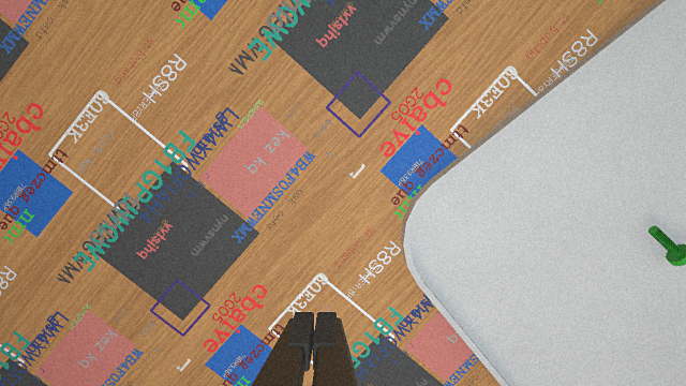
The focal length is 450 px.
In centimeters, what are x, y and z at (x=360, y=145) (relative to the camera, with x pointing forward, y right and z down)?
(26.9, 1.1, -2.9)

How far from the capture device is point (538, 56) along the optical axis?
0.860 feet

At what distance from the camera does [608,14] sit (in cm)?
25.9

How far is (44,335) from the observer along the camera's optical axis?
28.5cm

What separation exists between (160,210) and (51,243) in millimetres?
70

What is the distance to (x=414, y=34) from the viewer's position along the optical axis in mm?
258

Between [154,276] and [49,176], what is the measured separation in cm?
8.5

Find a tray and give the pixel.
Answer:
(570, 222)

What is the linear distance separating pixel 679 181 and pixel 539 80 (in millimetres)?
107

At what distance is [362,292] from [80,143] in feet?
0.629

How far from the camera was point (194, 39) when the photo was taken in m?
0.256

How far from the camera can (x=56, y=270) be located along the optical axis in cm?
27.8

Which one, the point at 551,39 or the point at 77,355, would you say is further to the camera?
the point at 77,355

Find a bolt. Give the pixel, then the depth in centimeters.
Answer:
(673, 250), 27.2 centimeters

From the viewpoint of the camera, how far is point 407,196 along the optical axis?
27.5 cm

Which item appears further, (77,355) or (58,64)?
(77,355)

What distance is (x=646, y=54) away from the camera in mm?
260

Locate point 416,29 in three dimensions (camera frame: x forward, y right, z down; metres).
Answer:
(0.258, 0.042, -0.094)
